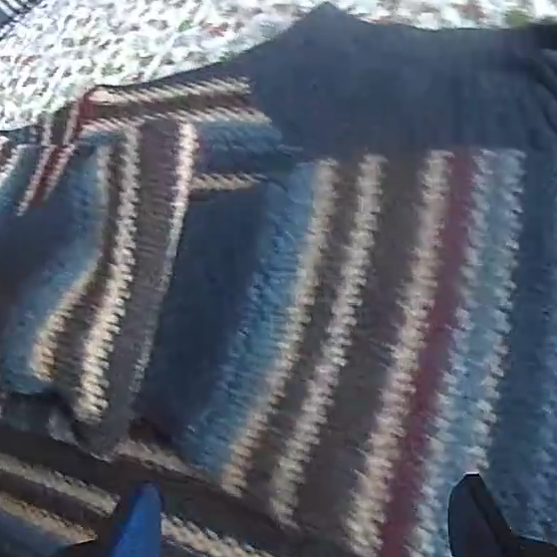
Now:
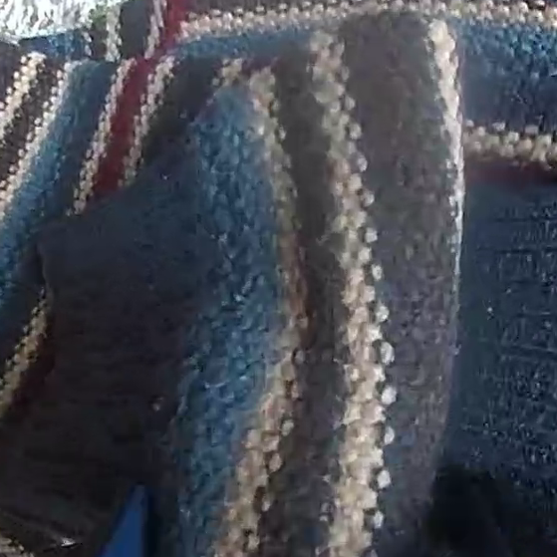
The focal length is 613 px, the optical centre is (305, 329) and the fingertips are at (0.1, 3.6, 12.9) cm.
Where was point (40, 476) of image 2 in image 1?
out of view
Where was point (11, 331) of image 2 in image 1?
out of view
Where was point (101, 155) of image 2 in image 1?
[30, 198]
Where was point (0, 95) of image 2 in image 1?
out of view
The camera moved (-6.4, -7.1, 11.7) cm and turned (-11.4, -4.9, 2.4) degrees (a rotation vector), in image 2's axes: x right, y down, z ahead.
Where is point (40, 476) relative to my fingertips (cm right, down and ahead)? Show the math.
In image 1: out of view, so can't triangulate
Estimated depth ~ 16.2 cm
Right of the camera ~ -7.7 cm
Down from the camera ~ 4.3 cm
Offset = (right, down, depth) - fingertips = (-7.7, 4.3, 16.2) - (0.1, 3.6, 12.9) = (-7.8, 0.7, 3.3) cm
Between the fingers? no
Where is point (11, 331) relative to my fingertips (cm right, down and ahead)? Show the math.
In image 1: out of view, so can't triangulate
Estimated depth ~ 17.6 cm
Right of the camera ~ -9.2 cm
Down from the camera ~ 0.1 cm
Offset = (right, down, depth) - fingertips = (-9.2, 0.1, 17.6) - (0.1, 3.6, 12.9) = (-9.3, -3.5, 4.7) cm
Between the fingers? no
